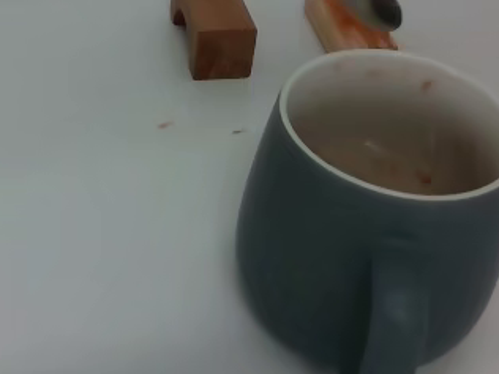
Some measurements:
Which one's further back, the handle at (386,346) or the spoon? The spoon.
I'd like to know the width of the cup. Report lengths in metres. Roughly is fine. About 0.09 m.
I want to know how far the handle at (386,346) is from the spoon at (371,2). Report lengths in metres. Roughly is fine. About 0.23 m.
